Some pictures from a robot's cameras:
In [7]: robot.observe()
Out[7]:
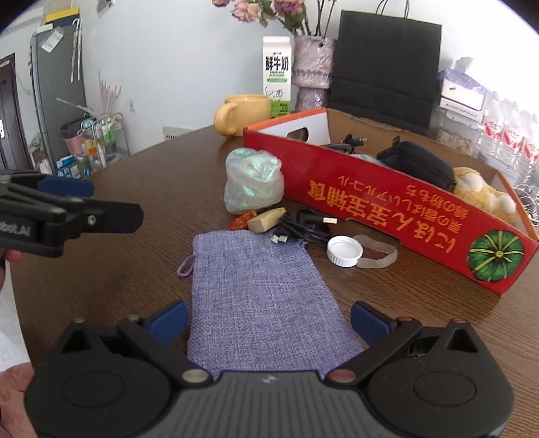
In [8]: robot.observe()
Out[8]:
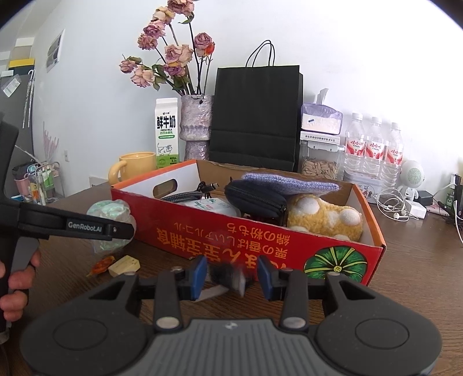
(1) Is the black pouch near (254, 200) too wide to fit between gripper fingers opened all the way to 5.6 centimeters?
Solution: No.
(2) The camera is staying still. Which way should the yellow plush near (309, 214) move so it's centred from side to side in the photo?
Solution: left
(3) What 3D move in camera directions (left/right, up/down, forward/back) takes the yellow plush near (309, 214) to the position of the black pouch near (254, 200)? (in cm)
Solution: left 5.9 / up 1.5 / forward 0.3
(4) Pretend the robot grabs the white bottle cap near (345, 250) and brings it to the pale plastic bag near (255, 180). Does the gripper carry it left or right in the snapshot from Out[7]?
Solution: left
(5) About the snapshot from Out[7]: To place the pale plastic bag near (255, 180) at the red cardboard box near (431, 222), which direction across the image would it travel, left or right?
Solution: right
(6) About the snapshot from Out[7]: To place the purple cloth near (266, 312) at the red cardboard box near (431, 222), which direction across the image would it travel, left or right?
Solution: right
